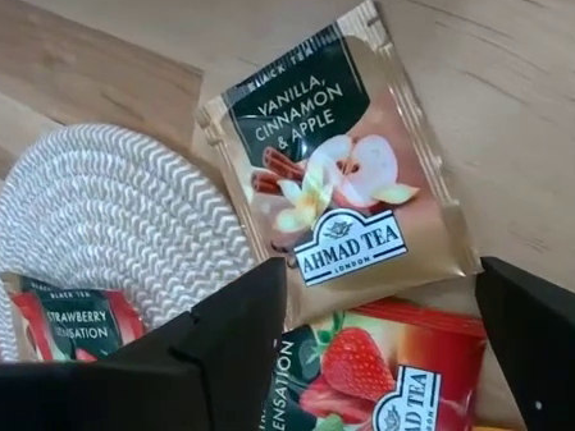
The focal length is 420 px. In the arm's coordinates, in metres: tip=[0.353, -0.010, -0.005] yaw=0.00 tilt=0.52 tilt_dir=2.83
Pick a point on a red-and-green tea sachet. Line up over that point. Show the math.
Red-and-green tea sachet: at (375, 372)
Going straight down, the gripper lands at: (400, 264)
Gap right in the image: about -0.005 m
Gap up in the image: about -0.033 m
Image right, in the arm's axes = (cos(yaw), sin(yaw)) = (cos(0.00), sin(0.00)) = (1.000, 0.000)
Image up, in the arm's axes = (-sin(yaw), cos(yaw)) = (0.000, 1.000)
Move = gap right * image right + gap up * image up = -0.005 * (1.000, 0.000) + (-0.033) * (0.000, 1.000) = (-0.005, -0.033) m
Target = tip + move = (0.353, -0.010) + (-0.005, -0.033) = (0.348, -0.043) m
Distance to move = sqrt((-0.005)^2 + (-0.033)^2) = 0.033 m
Already lined up (within 0.02 m)? 0.033 >= 0.02, so no
